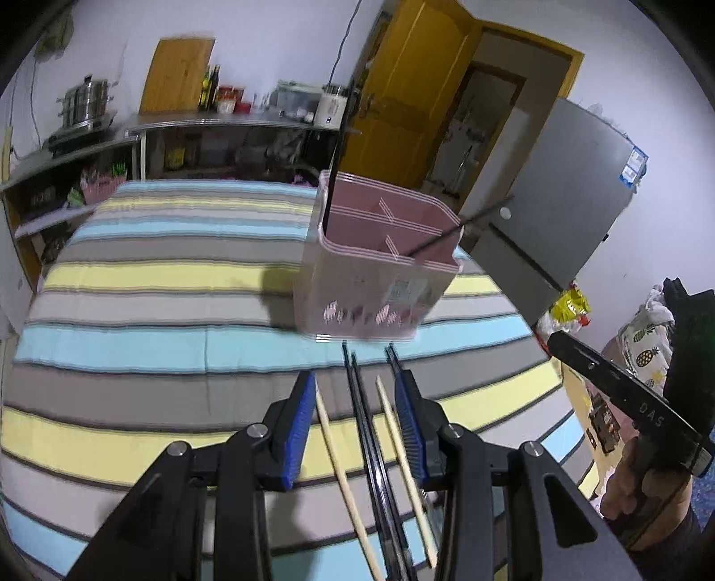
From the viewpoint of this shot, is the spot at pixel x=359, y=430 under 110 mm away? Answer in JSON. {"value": false}
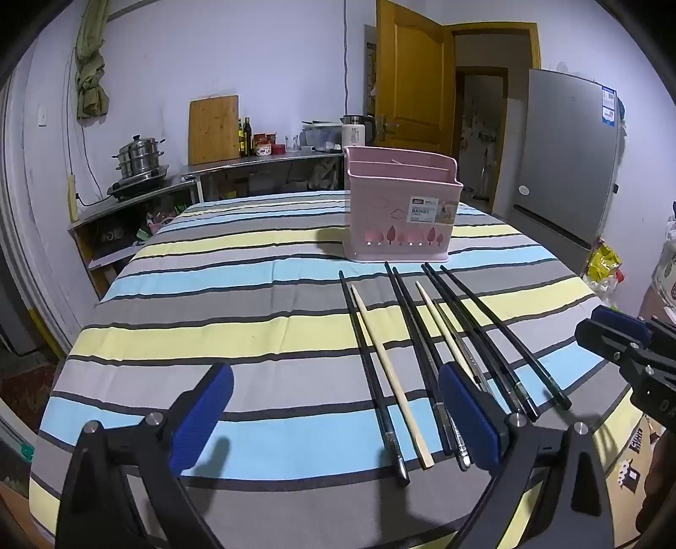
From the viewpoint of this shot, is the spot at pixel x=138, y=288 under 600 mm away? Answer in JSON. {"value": true}
